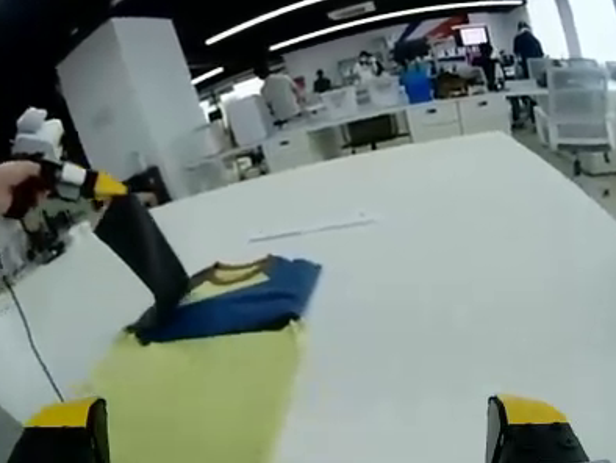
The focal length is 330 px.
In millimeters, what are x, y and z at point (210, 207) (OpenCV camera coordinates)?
(-344, -89, 1137)

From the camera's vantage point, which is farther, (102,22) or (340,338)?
(102,22)

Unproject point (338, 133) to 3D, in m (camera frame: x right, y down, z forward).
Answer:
(0.318, -1.017, 3.333)

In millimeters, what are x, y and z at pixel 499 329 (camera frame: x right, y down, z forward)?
(208, 101, 303)

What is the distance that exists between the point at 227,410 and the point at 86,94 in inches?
142.73

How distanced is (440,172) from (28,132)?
843 millimetres

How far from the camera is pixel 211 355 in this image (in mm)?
408

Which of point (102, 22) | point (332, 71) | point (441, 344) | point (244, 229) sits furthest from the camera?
point (332, 71)

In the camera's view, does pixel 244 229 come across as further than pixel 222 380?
Yes

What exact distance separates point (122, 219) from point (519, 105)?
5.041m

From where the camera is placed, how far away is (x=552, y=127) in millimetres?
1558

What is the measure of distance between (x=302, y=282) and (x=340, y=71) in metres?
6.598

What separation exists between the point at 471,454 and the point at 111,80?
3.543m

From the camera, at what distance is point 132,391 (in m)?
0.373

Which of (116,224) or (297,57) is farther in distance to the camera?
(297,57)

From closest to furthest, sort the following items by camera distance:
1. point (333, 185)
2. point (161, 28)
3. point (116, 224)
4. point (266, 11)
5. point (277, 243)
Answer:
point (116, 224), point (277, 243), point (333, 185), point (161, 28), point (266, 11)

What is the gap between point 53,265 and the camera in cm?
130.2

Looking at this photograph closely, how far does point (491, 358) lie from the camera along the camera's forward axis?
0.273 metres

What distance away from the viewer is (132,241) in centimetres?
41.5

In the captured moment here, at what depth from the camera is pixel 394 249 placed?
522 mm

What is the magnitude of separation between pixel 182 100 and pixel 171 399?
3.498 m

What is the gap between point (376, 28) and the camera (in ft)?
18.669

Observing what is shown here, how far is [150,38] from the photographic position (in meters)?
2.800
